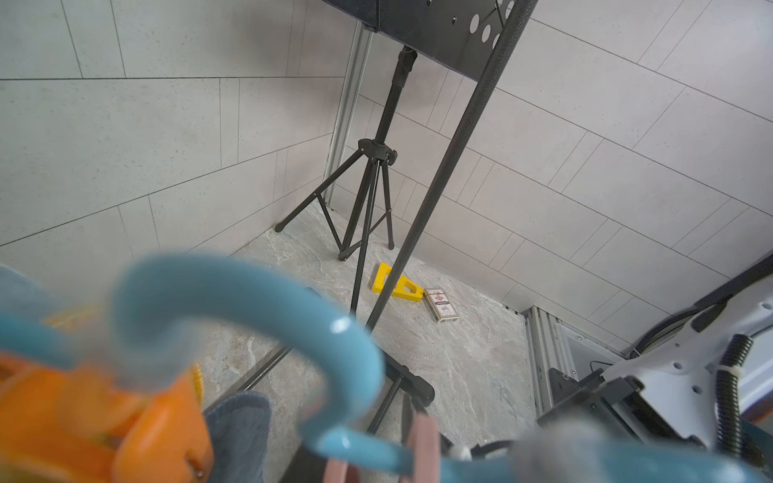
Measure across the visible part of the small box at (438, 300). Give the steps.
Actual size: about 9.0 cm
Endpoints: (432, 288), (449, 321)
Size in the image = sqrt((449 - 432)^2 + (321 - 288)^2) = 37 px
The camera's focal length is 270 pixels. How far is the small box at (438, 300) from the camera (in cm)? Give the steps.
Depth = focal length * actual size / size in the image = 270 * 9.0 / 37 = 65.7 cm
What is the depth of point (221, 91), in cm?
38.4
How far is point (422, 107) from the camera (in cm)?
68.6
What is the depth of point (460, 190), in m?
0.747
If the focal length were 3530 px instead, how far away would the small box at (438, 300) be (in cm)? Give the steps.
Depth = focal length * actual size / size in the image = 3530 * 9.0 / 37 = 858.6 cm
